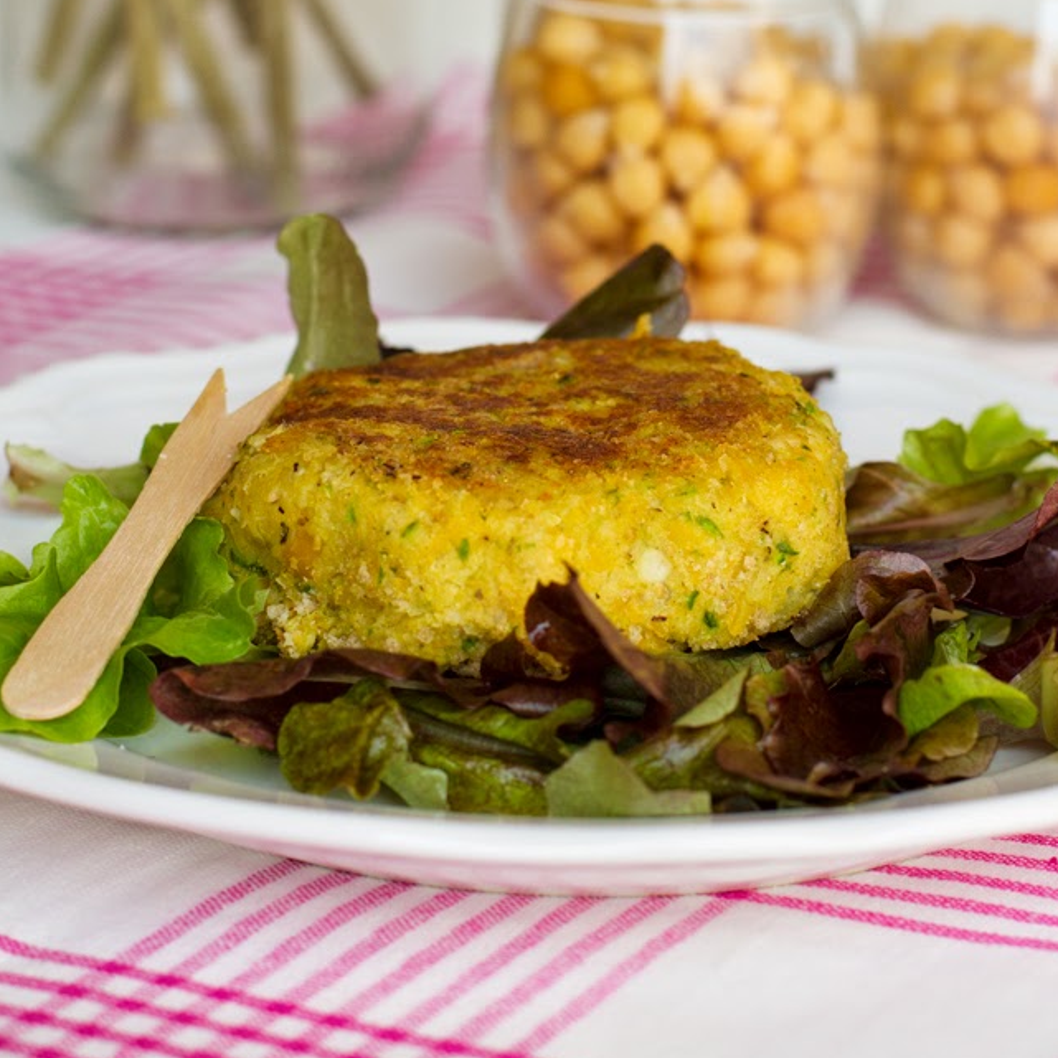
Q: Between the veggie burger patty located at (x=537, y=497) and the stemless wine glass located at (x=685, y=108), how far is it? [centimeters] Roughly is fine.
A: About 23 centimeters apart.
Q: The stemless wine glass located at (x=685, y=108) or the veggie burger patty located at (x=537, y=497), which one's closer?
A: Closer: the veggie burger patty
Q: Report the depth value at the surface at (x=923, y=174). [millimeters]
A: That's 847 millimeters.
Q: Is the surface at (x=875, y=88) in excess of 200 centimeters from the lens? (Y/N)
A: N.
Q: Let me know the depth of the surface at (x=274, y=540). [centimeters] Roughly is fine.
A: 61 centimeters or so.
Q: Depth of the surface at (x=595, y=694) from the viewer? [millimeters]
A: Roughly 588 millimeters.
